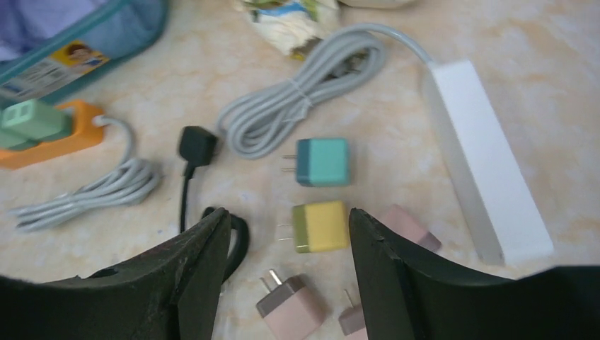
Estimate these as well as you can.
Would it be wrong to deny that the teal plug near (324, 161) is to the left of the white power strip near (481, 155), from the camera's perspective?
yes

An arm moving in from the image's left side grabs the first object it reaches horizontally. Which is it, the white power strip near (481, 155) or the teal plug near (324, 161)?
the teal plug

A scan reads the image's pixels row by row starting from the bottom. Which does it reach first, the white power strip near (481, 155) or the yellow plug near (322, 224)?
the yellow plug

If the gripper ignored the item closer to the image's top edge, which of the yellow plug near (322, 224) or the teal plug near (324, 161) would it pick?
the yellow plug

